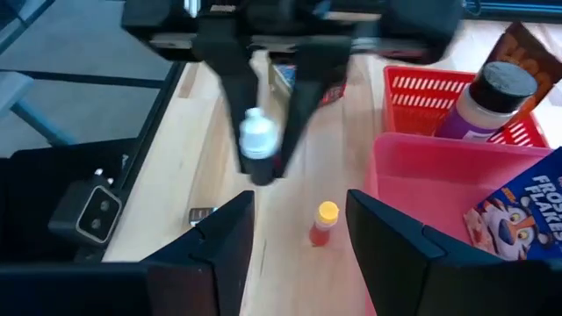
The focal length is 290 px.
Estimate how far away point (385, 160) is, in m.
0.296
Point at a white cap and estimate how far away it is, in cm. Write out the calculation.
Position in the image: (258, 127)
Endpoints: (259, 108), (259, 158)
Span in pixels = 158 − 108 = 50 px
Real span ≈ 2.5 cm
Distance = focal length × real span / span in pixels = 290 × 2.5 / 50 = 14.5 cm
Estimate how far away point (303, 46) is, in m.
0.145
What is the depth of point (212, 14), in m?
0.160
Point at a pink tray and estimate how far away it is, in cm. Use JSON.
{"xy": [434, 175], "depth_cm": 30.7}
